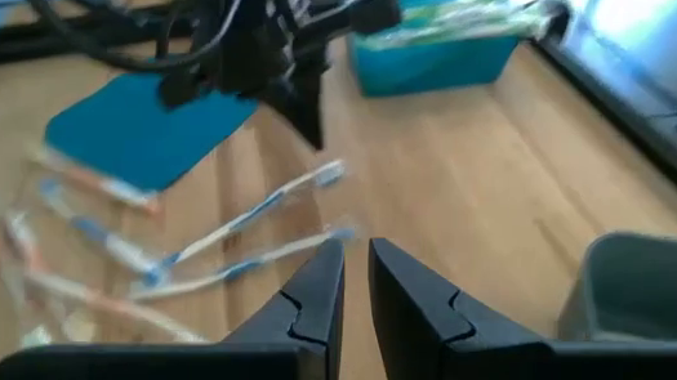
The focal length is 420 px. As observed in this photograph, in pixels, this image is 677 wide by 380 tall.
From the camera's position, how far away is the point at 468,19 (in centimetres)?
45.1

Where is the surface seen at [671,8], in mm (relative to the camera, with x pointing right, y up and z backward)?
(1764, 967, -2255)

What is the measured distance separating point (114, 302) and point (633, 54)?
7.909 feet

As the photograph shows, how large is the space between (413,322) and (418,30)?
44.3cm

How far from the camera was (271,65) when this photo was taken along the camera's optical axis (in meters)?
0.232

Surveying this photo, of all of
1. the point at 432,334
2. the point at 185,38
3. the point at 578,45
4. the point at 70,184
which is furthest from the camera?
the point at 578,45

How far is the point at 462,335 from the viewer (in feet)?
0.197

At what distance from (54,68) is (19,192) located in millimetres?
221

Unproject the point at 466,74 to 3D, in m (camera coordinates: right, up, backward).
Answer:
(0.143, 0.130, -0.472)

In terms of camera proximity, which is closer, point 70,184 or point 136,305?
point 136,305

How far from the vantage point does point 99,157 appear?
1.367 ft

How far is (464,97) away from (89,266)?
412 mm

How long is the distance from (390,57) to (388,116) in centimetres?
6.3

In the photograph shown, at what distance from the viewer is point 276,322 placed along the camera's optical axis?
6.3 cm

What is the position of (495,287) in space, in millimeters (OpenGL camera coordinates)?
(121, -75, -328)

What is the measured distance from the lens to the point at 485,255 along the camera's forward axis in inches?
13.61

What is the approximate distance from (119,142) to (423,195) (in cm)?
31.9

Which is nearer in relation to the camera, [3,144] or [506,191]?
[506,191]

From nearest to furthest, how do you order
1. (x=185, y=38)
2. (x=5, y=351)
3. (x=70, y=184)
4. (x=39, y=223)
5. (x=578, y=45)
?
(x=5, y=351), (x=39, y=223), (x=70, y=184), (x=185, y=38), (x=578, y=45)

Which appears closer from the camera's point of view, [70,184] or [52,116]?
[70,184]

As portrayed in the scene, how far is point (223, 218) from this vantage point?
0.371 m

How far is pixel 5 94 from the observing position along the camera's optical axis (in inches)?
19.31

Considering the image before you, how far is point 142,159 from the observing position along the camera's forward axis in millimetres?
417
